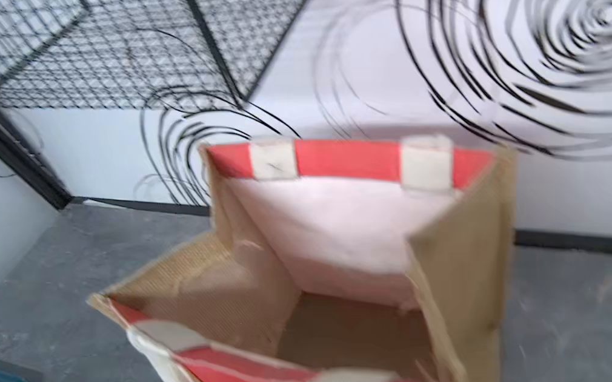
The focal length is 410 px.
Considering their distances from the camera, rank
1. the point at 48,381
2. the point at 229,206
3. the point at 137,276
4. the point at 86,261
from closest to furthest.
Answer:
the point at 137,276
the point at 229,206
the point at 48,381
the point at 86,261

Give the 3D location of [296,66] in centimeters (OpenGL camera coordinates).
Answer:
(-0.7, 12.9, -47.2)

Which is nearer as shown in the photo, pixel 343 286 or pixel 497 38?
pixel 497 38

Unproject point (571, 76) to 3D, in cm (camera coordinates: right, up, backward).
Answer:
(24.4, 9.8, -34.9)

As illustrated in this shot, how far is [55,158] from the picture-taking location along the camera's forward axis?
2.706 ft

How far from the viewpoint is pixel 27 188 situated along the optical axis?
837 millimetres

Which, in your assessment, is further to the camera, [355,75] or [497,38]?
[355,75]

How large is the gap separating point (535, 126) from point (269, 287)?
31.3 centimetres

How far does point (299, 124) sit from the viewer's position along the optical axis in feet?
1.752

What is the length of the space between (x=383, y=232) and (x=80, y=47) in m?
0.472

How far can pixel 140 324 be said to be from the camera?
0.882ft

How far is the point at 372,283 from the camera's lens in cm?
41.4

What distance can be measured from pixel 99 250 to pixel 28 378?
0.636 feet

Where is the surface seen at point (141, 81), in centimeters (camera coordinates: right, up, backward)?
(-21.6, 13.6, -59.6)

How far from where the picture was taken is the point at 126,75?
1.962 ft

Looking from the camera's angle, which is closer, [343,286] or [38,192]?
[343,286]

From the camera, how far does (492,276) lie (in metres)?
0.309

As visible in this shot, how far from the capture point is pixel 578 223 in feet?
1.466

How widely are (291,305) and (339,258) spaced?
0.112 metres

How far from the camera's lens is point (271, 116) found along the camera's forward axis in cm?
54.4

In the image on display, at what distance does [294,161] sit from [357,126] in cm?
18.3

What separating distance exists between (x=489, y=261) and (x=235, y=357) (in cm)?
19.2

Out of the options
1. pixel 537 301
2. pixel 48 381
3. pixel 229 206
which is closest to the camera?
pixel 229 206
